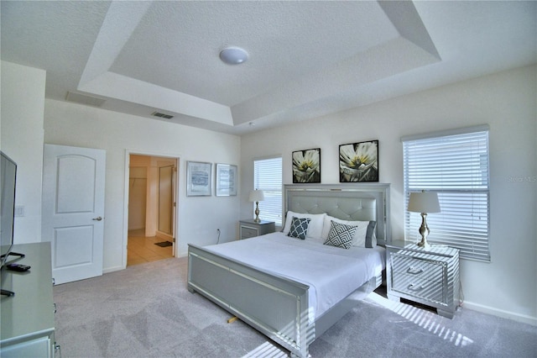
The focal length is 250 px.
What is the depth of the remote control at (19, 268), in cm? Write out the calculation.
Opposite edges: (6, 266), (29, 269)
Real span across the line of sight ~ 14.4 cm
Span in the image = sqrt((29 - 6)**2 + (269 - 266)**2) = 23 px
Depth = focal length * real span / span in the image = 250 * 14.4 / 23 = 156.5 cm
